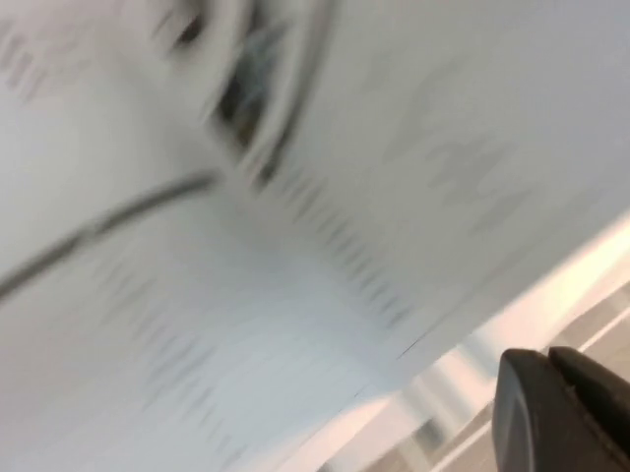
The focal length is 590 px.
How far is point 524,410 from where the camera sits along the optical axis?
9.3cm

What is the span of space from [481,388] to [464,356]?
0.018m

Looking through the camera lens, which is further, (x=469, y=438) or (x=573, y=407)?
(x=469, y=438)

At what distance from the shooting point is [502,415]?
0.112 meters

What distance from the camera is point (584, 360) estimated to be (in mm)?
105

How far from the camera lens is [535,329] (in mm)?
326

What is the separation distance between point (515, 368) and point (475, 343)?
8.76 inches

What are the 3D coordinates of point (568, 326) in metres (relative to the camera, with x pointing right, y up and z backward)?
(0.146, -0.047, -0.341)

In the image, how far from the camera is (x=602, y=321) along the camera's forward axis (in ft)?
1.135

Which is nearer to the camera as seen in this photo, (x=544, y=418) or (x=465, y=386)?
(x=544, y=418)

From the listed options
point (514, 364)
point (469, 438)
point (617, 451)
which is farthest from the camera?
point (469, 438)

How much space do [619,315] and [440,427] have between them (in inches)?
5.37

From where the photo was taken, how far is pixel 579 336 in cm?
34.0

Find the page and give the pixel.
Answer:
(296, 247)

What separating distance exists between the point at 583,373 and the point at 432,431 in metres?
0.213

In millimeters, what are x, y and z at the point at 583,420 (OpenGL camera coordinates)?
(38, -25, -83)

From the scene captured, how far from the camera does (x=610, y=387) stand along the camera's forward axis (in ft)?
0.303

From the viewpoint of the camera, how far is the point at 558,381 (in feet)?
0.311
